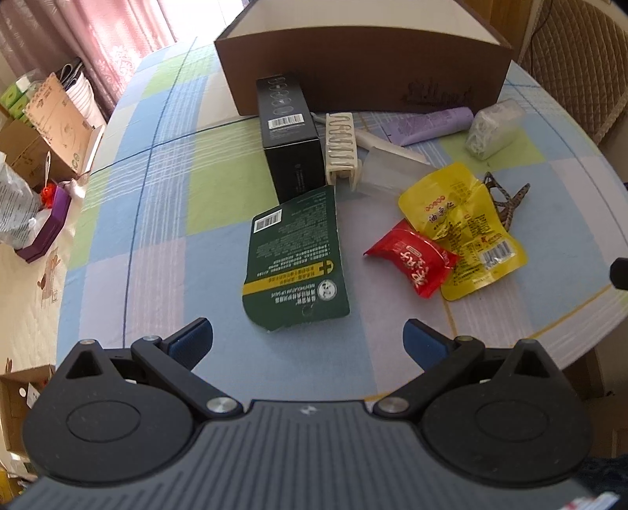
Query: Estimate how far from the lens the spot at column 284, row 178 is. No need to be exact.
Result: roughly 269 millimetres
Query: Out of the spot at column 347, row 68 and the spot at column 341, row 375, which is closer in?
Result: the spot at column 341, row 375
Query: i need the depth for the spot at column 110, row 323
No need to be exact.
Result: roughly 257 millimetres
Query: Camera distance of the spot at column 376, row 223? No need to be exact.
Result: roughly 288 millimetres
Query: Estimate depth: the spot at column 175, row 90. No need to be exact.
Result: roughly 473 millimetres
